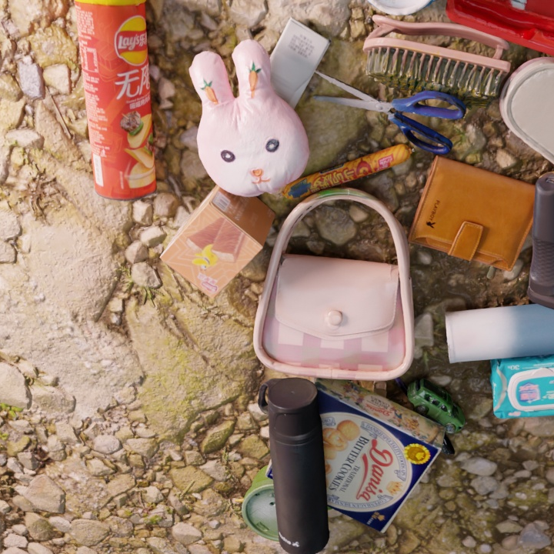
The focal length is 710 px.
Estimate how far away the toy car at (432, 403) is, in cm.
93.2
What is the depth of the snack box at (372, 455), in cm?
91.9
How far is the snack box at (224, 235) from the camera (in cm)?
80.9
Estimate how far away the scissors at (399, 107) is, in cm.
73.7
